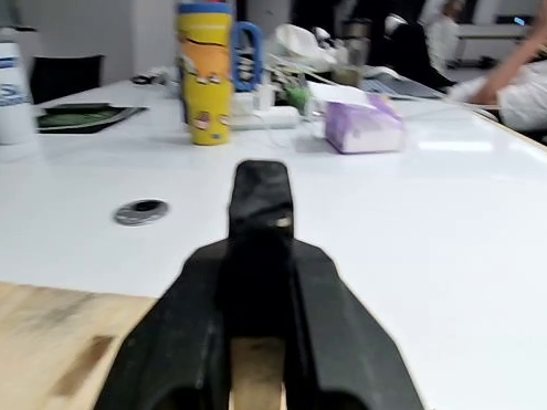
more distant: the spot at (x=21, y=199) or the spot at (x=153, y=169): The spot at (x=153, y=169)
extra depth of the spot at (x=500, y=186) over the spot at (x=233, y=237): 13 in
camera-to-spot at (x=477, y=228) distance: 12 in
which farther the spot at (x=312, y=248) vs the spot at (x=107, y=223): The spot at (x=107, y=223)
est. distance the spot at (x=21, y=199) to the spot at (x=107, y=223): 5 in
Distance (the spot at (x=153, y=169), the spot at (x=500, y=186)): 17 in
